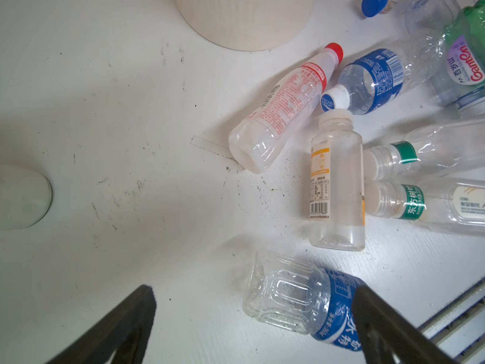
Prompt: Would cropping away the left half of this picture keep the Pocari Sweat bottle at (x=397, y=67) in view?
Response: yes

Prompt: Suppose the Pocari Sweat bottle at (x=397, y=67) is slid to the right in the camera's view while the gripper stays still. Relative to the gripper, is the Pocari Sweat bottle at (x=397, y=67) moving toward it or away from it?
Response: away from it

